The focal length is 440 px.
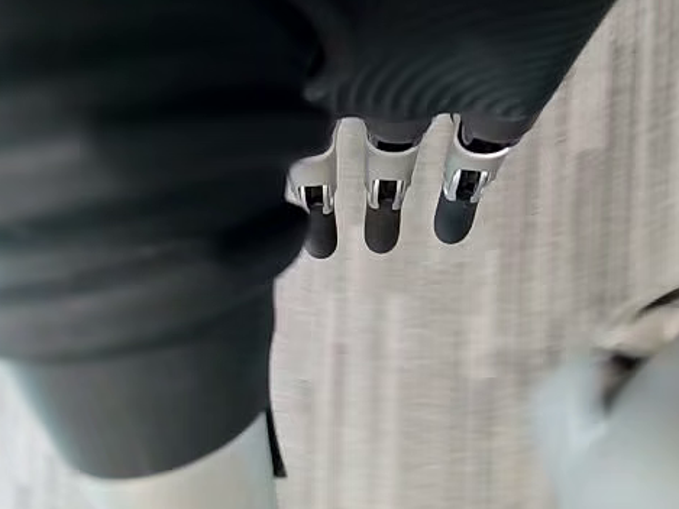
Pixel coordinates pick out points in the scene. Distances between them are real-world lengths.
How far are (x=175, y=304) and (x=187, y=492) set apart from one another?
0.090 ft

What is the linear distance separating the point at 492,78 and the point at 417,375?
0.590 metres

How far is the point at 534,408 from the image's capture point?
564 millimetres

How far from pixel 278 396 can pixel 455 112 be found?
27.91 inches

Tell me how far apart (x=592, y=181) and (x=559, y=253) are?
0.316 feet

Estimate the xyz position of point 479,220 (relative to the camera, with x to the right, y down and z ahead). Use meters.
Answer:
(0.193, -0.046, 0.601)

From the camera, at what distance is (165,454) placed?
5.8 cm

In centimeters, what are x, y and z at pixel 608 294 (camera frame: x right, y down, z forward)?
(33.1, 4.9, 53.1)

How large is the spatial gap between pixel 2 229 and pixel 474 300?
603 millimetres

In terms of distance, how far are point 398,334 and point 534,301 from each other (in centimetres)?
19.5

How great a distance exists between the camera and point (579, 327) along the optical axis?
0.543 meters

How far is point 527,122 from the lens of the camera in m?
0.128

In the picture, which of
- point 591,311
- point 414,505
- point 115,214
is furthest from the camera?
point 414,505

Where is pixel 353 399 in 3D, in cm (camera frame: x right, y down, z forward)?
(2.3, 23.0, 67.7)

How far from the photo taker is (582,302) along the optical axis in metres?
0.543

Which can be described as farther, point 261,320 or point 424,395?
point 424,395

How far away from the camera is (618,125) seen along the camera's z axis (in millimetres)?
536

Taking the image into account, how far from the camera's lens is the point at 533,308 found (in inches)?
22.32

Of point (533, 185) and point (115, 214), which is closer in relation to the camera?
point (115, 214)

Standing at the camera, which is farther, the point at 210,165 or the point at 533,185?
the point at 533,185

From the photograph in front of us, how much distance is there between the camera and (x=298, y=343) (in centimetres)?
72.5

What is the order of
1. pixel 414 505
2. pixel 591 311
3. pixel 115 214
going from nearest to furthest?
pixel 115 214
pixel 591 311
pixel 414 505

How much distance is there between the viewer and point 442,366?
618 mm
